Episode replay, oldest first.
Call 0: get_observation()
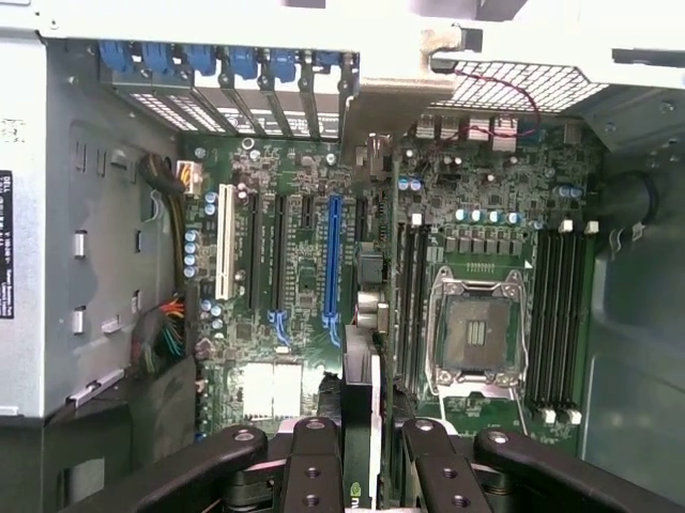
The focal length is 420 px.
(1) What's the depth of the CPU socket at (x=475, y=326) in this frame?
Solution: about 33.1 centimetres
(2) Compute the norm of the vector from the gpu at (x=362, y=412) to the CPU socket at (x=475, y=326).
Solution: about 22.9 centimetres
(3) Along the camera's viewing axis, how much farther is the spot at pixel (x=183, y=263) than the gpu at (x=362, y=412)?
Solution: about 19.9 centimetres
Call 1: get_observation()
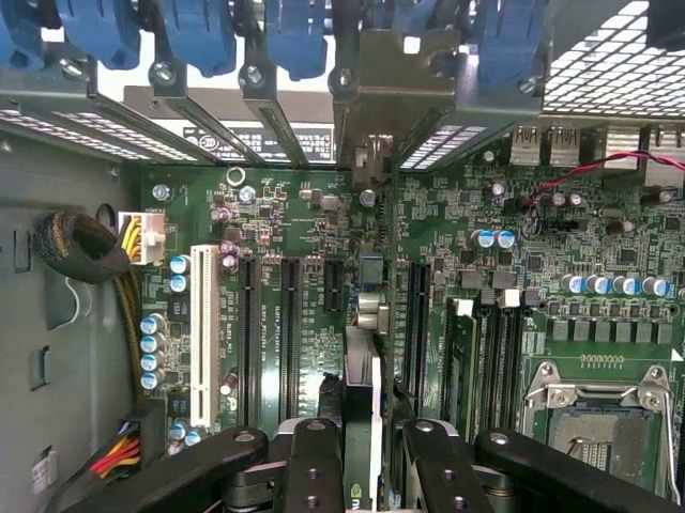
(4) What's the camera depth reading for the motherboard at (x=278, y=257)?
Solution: about 20.5 centimetres
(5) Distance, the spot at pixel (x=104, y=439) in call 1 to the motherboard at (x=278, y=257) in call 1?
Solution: about 11.5 centimetres
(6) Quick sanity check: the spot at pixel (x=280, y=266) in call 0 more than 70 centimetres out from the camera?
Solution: no
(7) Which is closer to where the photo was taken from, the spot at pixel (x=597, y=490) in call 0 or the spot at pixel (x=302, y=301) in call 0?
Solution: the spot at pixel (x=597, y=490) in call 0
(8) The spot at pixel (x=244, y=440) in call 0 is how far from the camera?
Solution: about 9.7 centimetres
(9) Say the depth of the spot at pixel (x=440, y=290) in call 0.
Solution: about 32.9 centimetres
